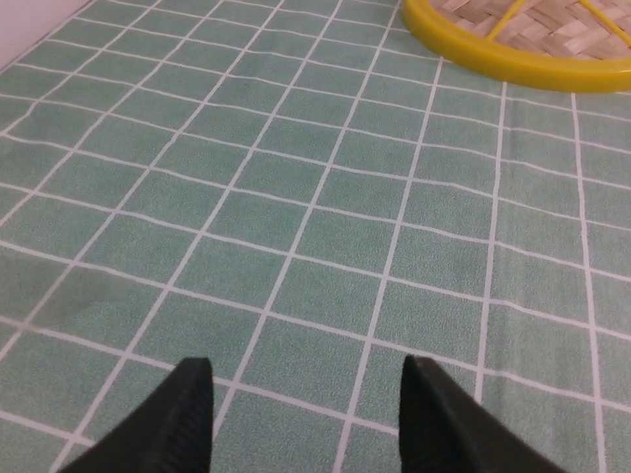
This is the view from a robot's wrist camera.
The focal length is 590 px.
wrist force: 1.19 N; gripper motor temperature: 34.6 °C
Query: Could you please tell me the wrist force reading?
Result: The wrist force reading is 1.19 N.
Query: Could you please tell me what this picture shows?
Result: The picture shows a green cloth with a grid of pale lines, with part of a yellow-rimmed woven object at the top right and two dark gripper fingers at the bottom.
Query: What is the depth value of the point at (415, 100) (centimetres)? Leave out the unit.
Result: 41.3
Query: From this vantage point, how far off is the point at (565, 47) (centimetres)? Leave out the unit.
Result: 44.0
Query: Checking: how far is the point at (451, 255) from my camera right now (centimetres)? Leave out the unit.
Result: 30.8
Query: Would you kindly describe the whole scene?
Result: A green cloth with a pale checked pattern covers most of the view, and the area in the middle is empty. At the top right is part of a woven, light brown object with a thick yellow rim. Two dark gripper fingers reach in from the bottom edge, and a plain pale pinkish surface shows in the top left corner.
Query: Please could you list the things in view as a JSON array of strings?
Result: ["green checked cloth", "woven object with a yellow rim", "two dark gripper fingers", "pale pinkish surface"]
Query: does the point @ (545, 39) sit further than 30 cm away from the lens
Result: Yes.
